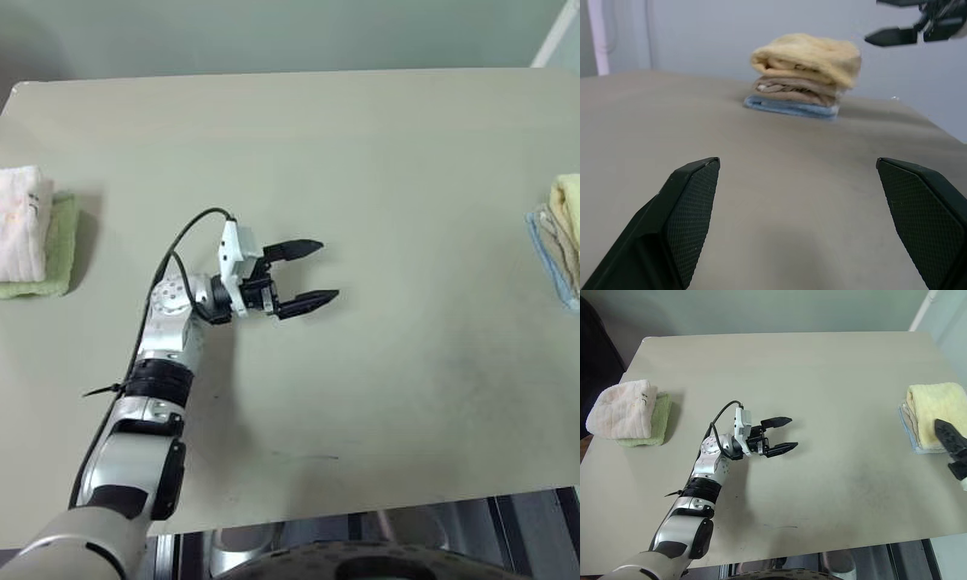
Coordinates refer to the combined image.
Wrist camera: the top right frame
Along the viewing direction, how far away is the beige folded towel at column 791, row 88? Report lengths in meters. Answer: 0.393
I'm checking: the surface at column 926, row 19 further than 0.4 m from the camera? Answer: No.
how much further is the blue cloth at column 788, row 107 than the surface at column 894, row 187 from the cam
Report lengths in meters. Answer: 0.320
